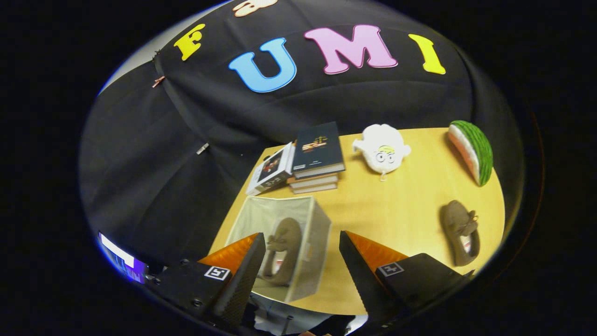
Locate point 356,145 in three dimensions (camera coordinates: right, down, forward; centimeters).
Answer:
(17.7, -10.6, 47.3)

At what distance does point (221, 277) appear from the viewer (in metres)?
0.057

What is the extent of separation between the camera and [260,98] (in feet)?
2.316

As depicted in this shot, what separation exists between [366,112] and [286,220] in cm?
67.8

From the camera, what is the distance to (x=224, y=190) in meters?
1.075

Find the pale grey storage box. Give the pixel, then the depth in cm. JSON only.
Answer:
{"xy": [313, 261], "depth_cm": 26.8}

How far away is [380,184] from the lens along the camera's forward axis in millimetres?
442

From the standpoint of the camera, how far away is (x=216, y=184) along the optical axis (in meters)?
1.012

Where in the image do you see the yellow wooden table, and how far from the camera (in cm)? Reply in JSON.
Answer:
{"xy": [396, 205], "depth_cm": 36.7}

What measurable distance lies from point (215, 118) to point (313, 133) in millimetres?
677

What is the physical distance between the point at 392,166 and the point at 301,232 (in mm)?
355

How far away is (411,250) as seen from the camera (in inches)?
10.02

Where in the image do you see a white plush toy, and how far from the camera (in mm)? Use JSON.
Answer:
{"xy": [382, 149], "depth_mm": 420}

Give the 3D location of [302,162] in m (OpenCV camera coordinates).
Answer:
(0.000, -0.042, 0.484)

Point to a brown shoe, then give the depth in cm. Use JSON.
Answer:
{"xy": [283, 249], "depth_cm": 38.2}

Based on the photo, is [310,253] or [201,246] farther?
[201,246]

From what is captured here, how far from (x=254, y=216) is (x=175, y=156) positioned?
2.628ft

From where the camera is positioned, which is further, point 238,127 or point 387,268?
point 238,127

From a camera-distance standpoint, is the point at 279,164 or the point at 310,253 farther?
the point at 279,164

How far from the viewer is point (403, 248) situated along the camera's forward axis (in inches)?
10.64

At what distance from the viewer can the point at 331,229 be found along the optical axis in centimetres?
39.7
